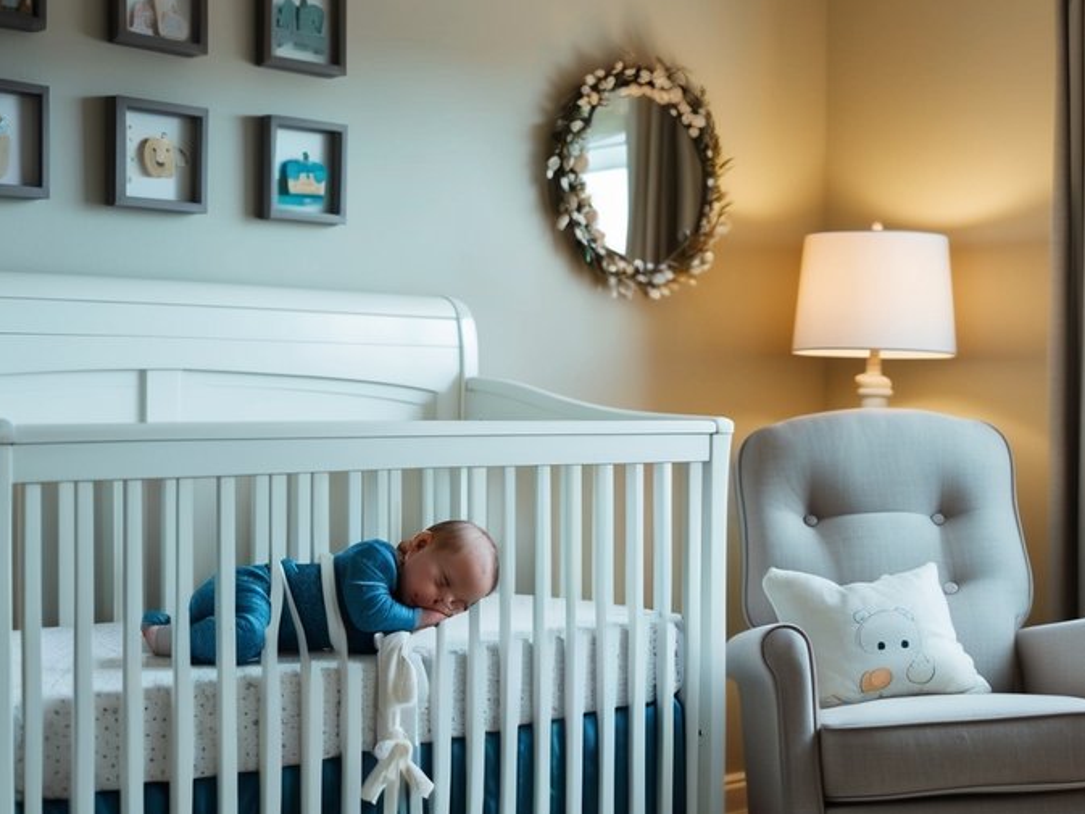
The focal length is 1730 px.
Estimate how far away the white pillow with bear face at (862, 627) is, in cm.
306.8
